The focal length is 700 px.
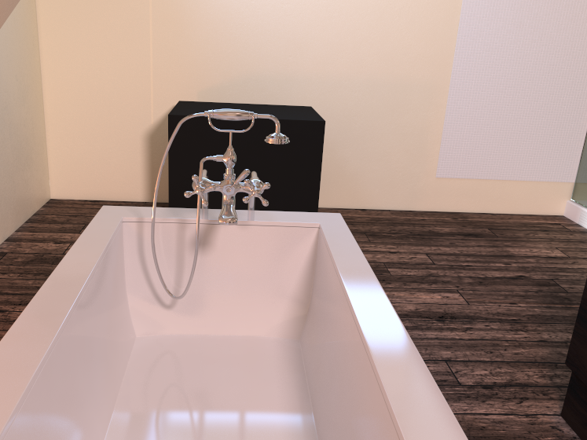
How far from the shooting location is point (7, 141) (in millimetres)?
4103

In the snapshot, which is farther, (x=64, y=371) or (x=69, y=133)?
(x=69, y=133)

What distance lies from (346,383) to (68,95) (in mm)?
3934

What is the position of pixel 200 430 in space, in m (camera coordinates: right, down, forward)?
(-0.23, 0.52, 1.69)

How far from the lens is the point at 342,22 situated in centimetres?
491

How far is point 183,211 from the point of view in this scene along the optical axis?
7.52 ft

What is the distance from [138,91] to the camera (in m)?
4.92

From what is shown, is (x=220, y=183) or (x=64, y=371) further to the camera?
(x=220, y=183)

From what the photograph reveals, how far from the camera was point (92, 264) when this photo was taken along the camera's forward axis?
1.73 m

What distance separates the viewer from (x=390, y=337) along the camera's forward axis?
1.40 metres

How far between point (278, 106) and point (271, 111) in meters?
0.35

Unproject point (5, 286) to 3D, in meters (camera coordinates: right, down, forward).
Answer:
(-1.40, 0.32, 3.34)

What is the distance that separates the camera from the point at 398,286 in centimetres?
365

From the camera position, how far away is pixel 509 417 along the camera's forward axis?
241 cm

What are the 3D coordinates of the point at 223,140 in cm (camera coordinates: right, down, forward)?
(-39, -44, 394)

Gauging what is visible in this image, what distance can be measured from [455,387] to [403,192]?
2.82 m

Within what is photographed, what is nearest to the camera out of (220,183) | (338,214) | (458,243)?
(220,183)

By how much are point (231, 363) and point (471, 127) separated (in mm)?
3628

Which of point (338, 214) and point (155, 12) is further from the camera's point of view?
point (155, 12)

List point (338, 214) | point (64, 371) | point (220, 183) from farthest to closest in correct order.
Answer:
point (338, 214), point (220, 183), point (64, 371)

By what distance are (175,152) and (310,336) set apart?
6.87 feet

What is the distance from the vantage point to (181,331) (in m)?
2.22

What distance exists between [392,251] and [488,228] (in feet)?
3.35
